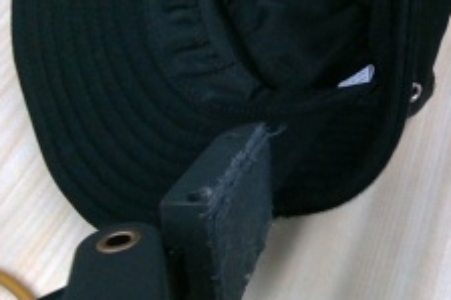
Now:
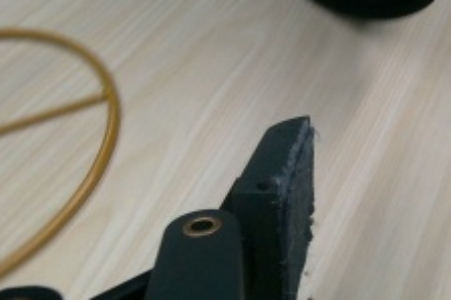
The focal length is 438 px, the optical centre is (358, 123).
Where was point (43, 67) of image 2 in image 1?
out of view
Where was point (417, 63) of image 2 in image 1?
[410, 255]
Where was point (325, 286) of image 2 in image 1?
out of view
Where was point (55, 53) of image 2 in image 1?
out of view
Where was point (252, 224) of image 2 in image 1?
on the gripper
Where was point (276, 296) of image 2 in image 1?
on the gripper
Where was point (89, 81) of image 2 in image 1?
out of view
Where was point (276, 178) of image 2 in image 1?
on the gripper
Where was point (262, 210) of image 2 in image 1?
on the gripper
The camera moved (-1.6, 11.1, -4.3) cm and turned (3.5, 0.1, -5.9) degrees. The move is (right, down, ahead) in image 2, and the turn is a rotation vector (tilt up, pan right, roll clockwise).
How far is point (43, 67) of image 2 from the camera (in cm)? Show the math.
Match in image 1: out of view, so can't triangulate
Depth by eye: about 23.7 cm
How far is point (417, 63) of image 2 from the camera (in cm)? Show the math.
Match in image 1: (410, 255)
Lens distortion: small
With the camera's turn undone = (410, 255) rotated by (-3.5, -0.1, 5.9) degrees = (395, 289)
Disparity in y = 289 - 63 = 226 px
Pixels from centre = 289 - 123 = 166 px
Depth = (focal length * move down - pixels from centre * move ahead) / disparity = (438 * 11.1 - 166 * (-4.3)) / 226 = (4861.8 - (-713.8)) / 226 = 5575.6 / 226 = 24.7 cm
